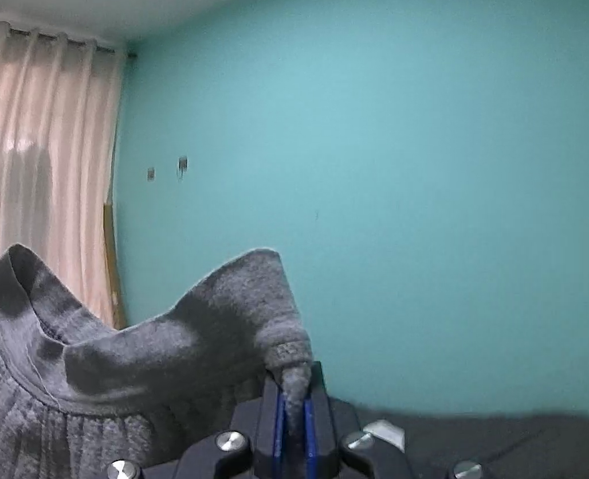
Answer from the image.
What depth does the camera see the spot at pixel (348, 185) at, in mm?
approximately 1357 mm
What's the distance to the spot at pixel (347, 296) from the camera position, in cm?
approximately 136.3 cm
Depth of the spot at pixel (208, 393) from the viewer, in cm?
approximately 12.6 cm
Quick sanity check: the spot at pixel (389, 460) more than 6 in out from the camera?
no
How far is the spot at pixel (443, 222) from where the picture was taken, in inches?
approximately 46.5 in
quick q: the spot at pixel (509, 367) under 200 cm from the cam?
yes
